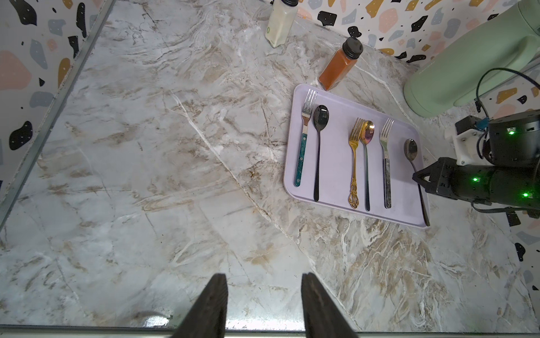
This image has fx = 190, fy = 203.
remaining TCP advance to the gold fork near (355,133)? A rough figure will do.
39 cm
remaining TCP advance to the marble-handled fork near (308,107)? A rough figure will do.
40 cm
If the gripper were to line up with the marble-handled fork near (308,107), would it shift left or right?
Right
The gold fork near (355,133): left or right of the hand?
Right
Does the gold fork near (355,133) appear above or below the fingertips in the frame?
Above
